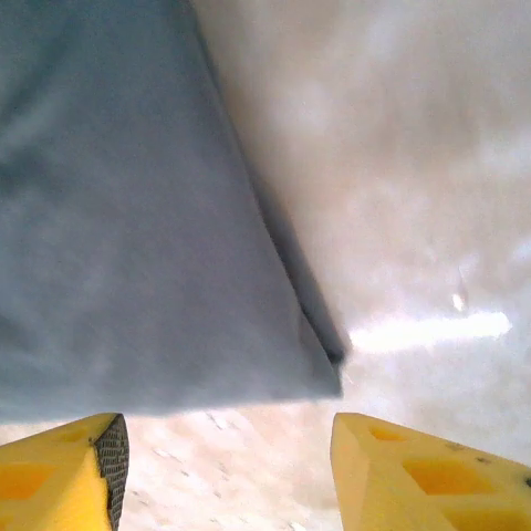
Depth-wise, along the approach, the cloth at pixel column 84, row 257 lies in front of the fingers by 4 in.
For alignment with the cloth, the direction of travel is left.
